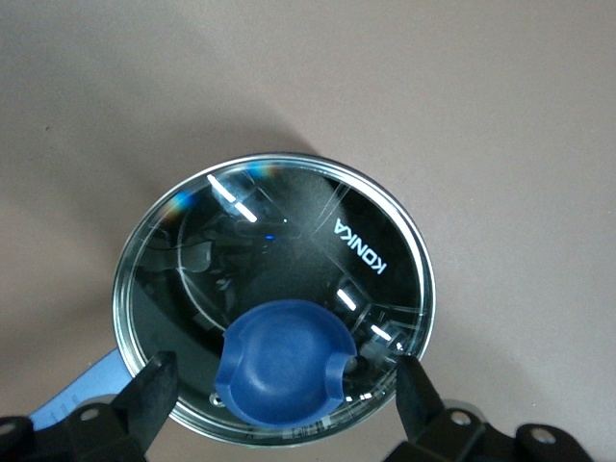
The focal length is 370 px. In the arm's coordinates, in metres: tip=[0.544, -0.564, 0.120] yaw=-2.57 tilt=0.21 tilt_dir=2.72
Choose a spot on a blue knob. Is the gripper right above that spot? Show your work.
Blue knob: at (284, 361)
Spot straight below the gripper: (287, 376)
Error right in the picture ≈ -0.002 m
Error up in the picture ≈ 0.011 m
Picture right, in the arm's axes = (cos(yaw), sin(yaw)) = (cos(-2.57), sin(-2.57)) = (-0.841, -0.541)
Picture up, in the arm's axes = (-sin(yaw), cos(yaw)) = (0.541, -0.841)
Move = error right · picture right + error up · picture up = -0.002 · (-0.841, -0.541) + 0.011 · (0.541, -0.841) = (0.008, -0.008) m
Goal = tip + move = (0.544, -0.564) + (0.008, -0.008) = (0.552, -0.572) m
Distance to move = √(0.008² + (-0.008)²) = 0.011 m
Lined up (within 0.02 m)? 0.011 < 0.02, so yes
